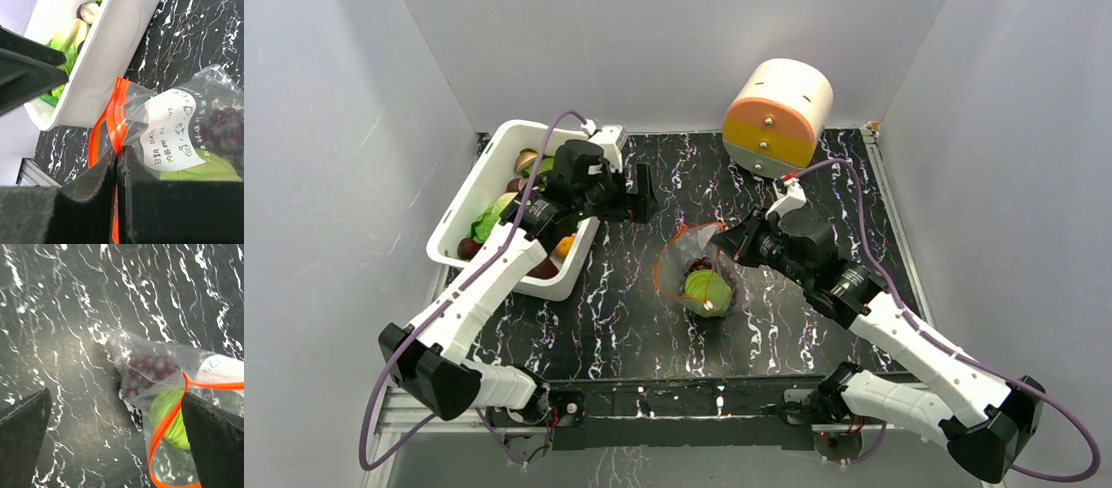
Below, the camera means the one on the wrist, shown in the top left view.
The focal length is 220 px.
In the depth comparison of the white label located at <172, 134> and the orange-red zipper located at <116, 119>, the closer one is the orange-red zipper.
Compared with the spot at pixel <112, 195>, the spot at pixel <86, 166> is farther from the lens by 45 centimetres.
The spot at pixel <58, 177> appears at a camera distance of 64 centimetres.
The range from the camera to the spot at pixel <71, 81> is 41 centimetres.
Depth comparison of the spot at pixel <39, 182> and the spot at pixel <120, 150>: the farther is the spot at pixel <39, 182>.
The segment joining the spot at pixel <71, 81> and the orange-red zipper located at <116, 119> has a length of 31 centimetres.
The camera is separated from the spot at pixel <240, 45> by 36 centimetres.
